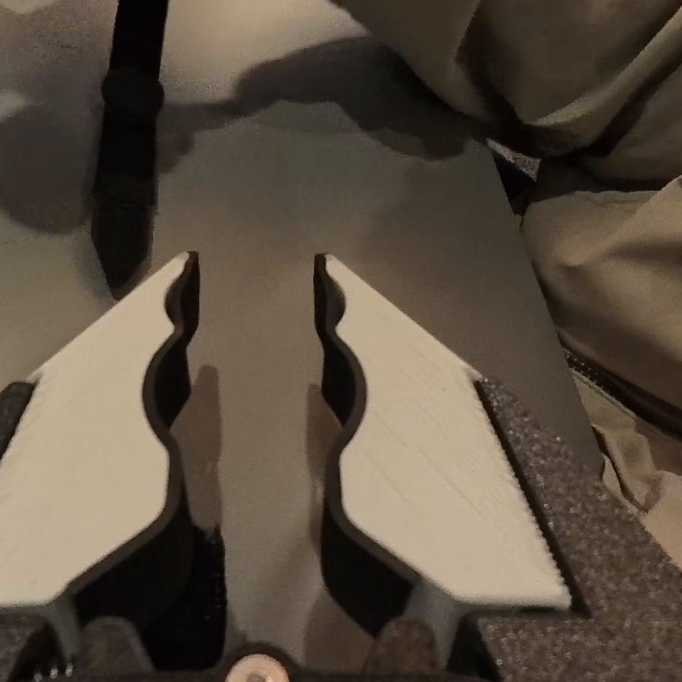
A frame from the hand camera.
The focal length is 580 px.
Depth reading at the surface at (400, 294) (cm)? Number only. 25.1
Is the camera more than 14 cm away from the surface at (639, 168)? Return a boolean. True
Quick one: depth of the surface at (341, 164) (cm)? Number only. 27.1
